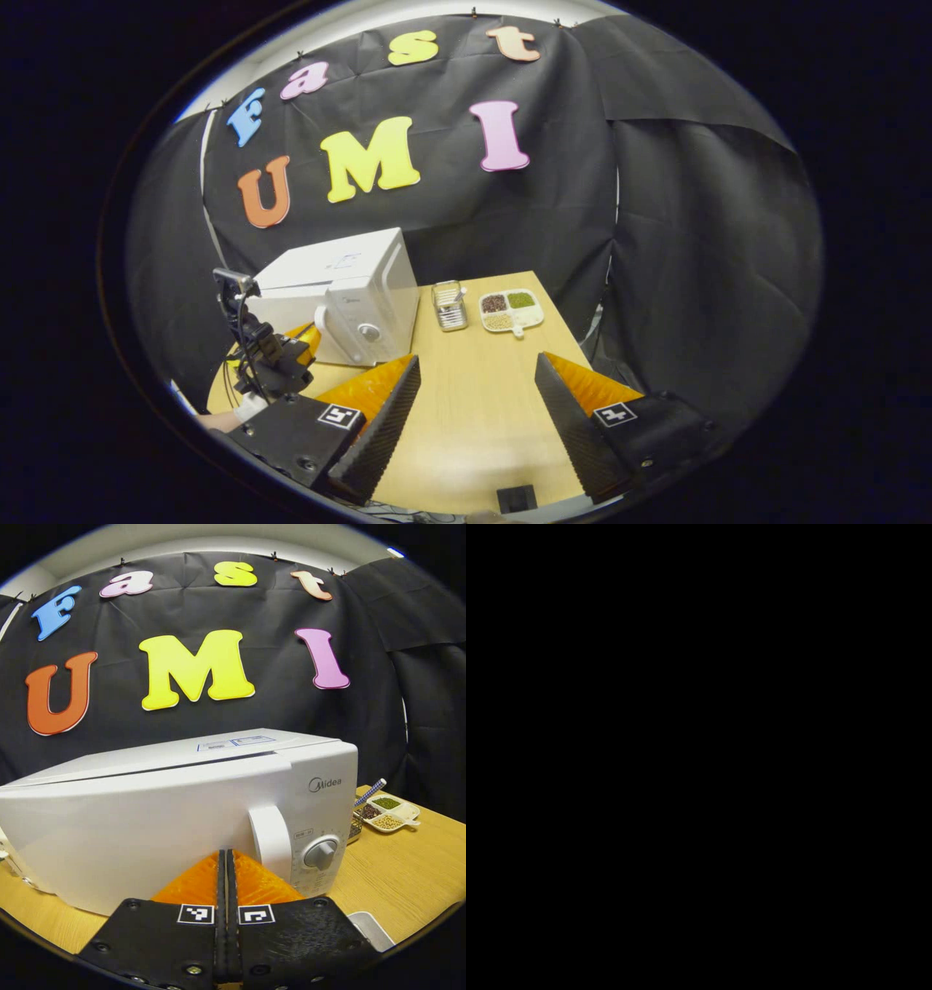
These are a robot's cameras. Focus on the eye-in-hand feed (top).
[INFO] pixel (454, 215) depth: 790 mm
[INFO] estimated 3D distance, the desk at (480, 407) to pixel (608, 250): 855 mm
[INFO] the desk at (480, 407) camera range: 371 mm
